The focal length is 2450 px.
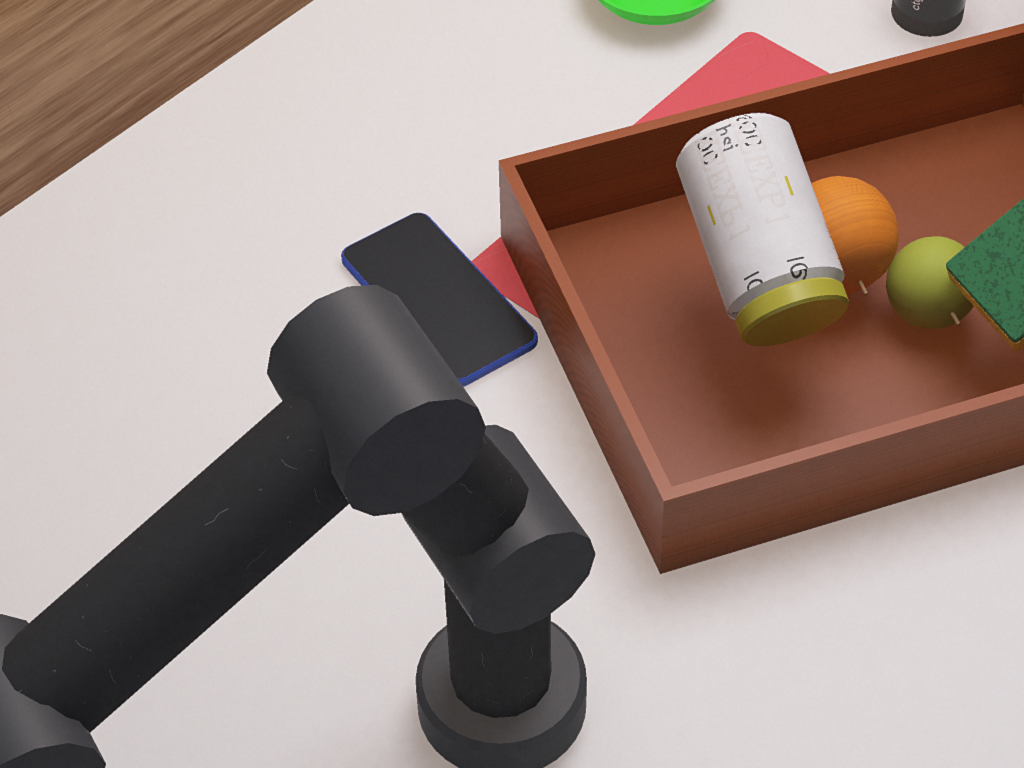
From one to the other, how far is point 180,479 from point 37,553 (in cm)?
10.1

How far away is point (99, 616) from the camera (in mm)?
1137

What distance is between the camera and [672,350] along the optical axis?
63.54 inches

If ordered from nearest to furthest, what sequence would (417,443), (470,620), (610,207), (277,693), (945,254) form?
(417,443)
(470,620)
(277,693)
(945,254)
(610,207)

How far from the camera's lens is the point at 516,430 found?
1.58 metres

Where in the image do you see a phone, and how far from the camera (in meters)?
[443,295], 1.642 meters

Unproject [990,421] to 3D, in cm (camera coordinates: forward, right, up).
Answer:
(150.1, 29.3, -2.3)

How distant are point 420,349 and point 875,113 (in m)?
0.65

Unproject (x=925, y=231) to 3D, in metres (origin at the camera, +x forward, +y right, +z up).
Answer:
(1.678, 0.283, 0.104)

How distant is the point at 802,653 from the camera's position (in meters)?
1.47

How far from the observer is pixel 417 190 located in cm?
171.6

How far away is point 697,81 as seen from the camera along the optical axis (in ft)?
5.84

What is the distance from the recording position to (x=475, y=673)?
1371 mm

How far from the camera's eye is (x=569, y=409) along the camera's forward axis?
5.211 ft

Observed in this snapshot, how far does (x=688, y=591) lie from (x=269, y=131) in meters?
0.49

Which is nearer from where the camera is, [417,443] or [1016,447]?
[417,443]

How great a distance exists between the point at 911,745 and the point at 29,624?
21.29 inches

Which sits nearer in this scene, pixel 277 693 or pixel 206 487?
pixel 206 487
